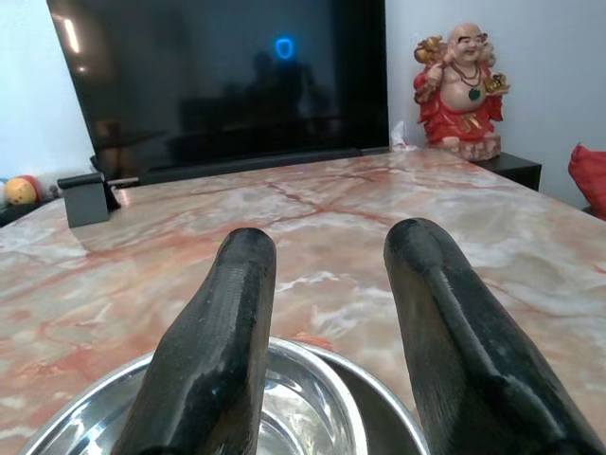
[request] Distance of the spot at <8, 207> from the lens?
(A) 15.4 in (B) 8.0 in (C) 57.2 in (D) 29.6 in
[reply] C
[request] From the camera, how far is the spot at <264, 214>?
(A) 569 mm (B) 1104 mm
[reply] A
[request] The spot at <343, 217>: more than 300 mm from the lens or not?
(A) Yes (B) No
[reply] A
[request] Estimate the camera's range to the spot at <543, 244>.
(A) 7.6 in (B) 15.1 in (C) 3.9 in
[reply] B
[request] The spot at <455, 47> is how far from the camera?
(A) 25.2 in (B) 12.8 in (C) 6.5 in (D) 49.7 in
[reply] D
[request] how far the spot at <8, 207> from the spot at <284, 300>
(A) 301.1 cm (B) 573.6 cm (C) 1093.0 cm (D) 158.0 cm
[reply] D
